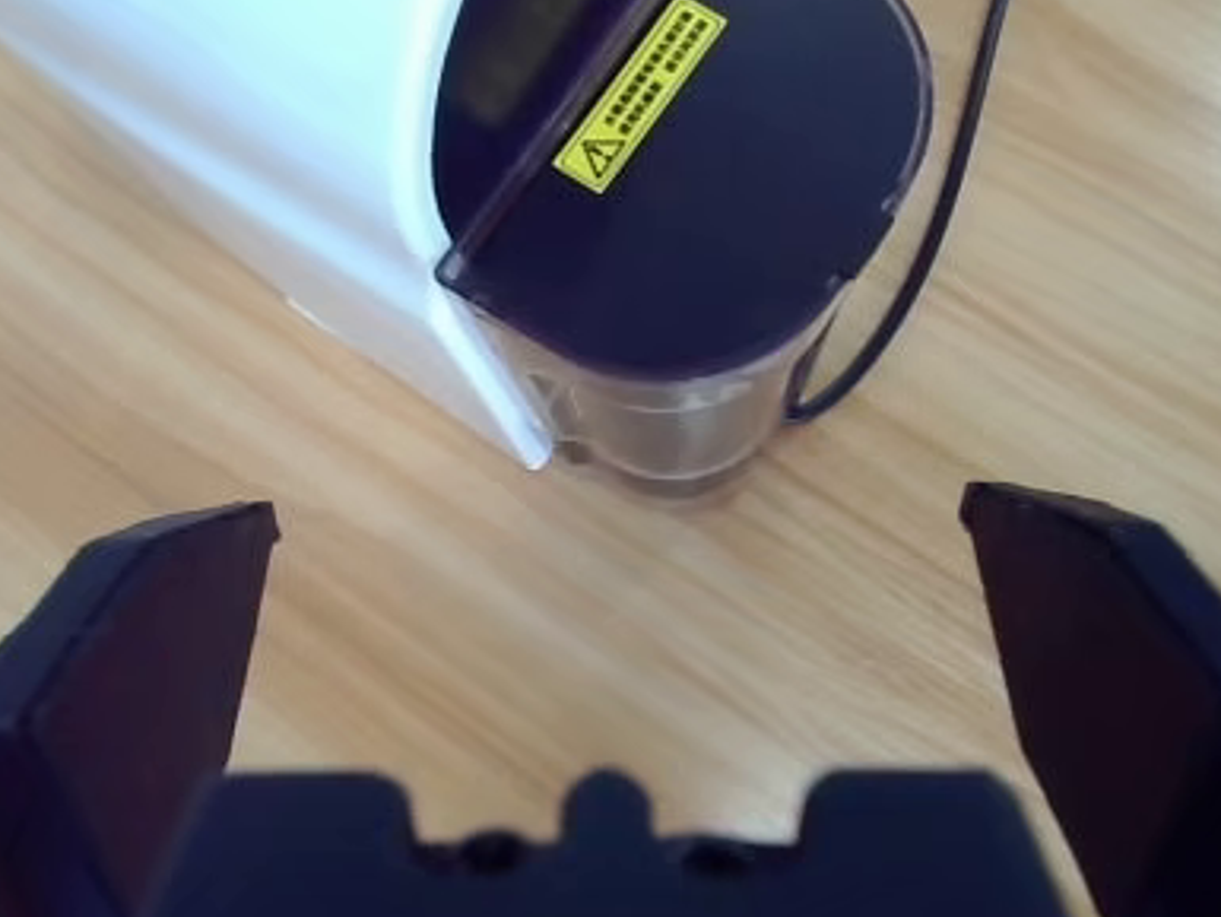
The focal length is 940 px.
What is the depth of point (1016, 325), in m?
0.355
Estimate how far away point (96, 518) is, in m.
0.372
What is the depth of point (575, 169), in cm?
19.4
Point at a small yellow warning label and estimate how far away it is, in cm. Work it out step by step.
Location: (686, 30)
Edge pixels: (577, 179), (702, 7)
Apparent size = sqrt((702 - 577)**2 + (179 - 7)**2) = 213 px
Physical size ~ 4.5 cm
Distance = focal length * physical size / apparent size = 940 * 4.5 / 213 = 19.9 cm
